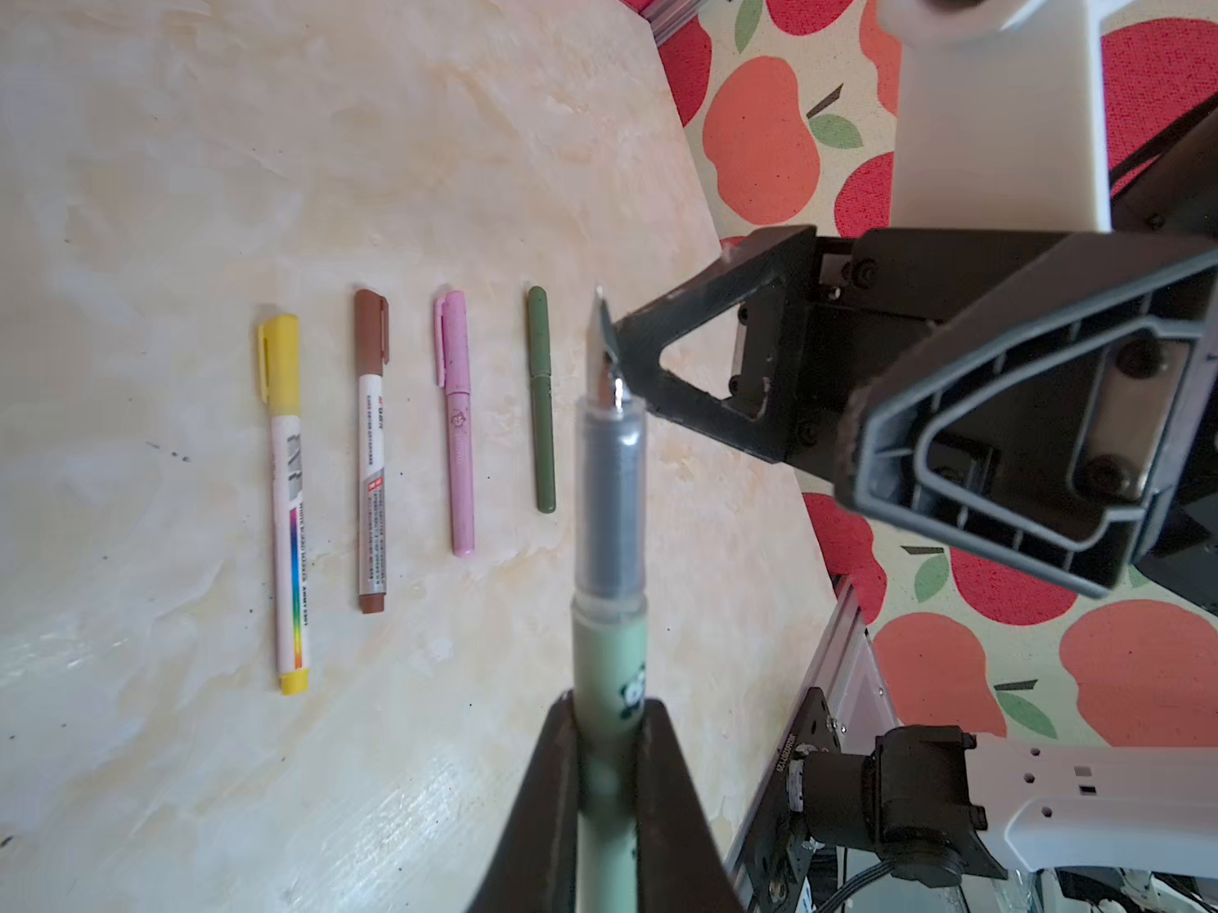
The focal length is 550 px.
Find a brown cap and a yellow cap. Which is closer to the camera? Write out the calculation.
Brown cap: at (367, 302), depth ≈ 26.7 cm
Yellow cap: at (280, 332), depth ≈ 23.1 cm
Compare the depths: 23.1 < 26.7
Closer: yellow cap
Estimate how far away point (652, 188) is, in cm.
56.4
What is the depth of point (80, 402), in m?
0.184
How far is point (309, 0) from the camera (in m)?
0.297
